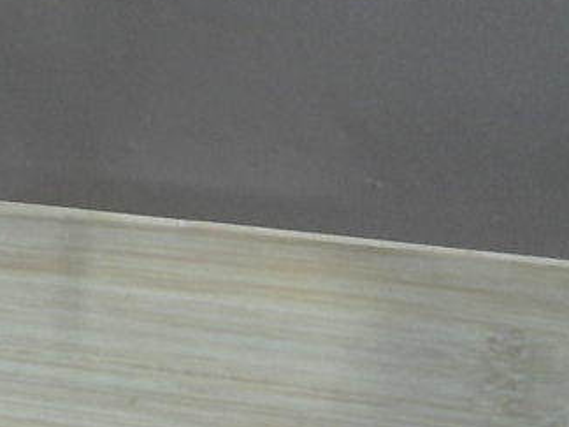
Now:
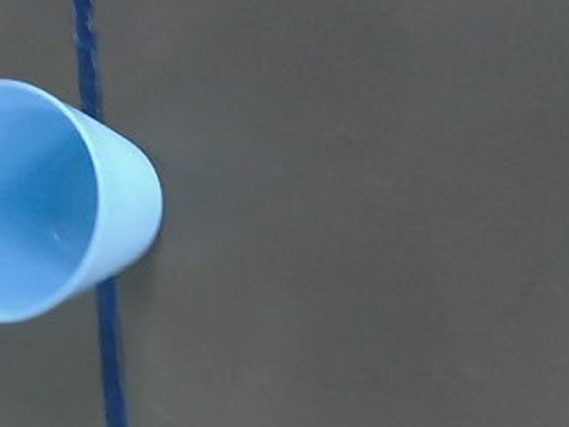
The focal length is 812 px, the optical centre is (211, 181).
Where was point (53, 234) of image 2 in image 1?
out of view
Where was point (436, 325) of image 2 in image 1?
out of view
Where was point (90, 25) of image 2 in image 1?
out of view
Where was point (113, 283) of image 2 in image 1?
out of view
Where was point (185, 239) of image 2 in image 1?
out of view
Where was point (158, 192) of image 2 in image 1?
out of view
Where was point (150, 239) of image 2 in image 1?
out of view
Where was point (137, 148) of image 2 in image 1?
out of view
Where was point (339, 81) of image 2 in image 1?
out of view
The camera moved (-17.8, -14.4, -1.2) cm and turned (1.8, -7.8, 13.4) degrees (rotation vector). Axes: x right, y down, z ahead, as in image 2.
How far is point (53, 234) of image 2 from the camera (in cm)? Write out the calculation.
In image 1: out of view, so can't triangulate
Depth ≈ 33.3 cm
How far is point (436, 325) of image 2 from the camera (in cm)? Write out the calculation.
In image 1: out of view, so can't triangulate
Depth ≈ 30.1 cm
